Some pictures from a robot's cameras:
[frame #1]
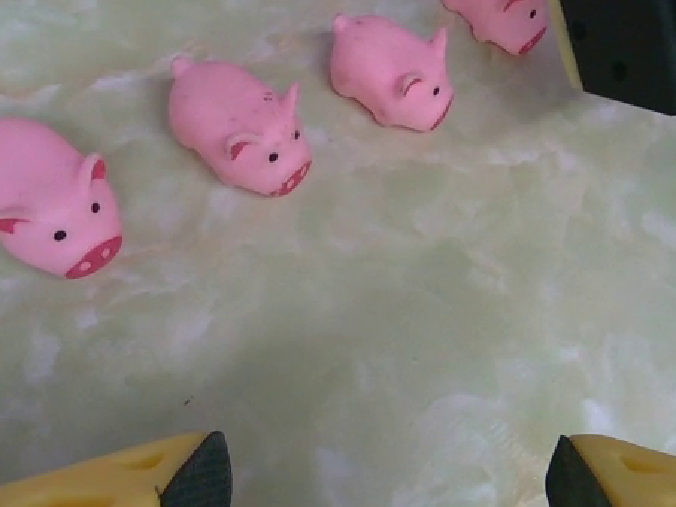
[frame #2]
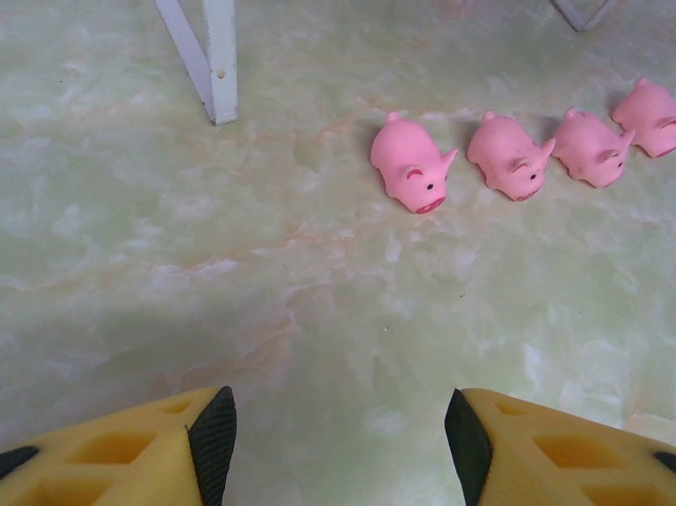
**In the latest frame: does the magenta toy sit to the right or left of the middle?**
right

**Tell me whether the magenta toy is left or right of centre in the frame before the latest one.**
left

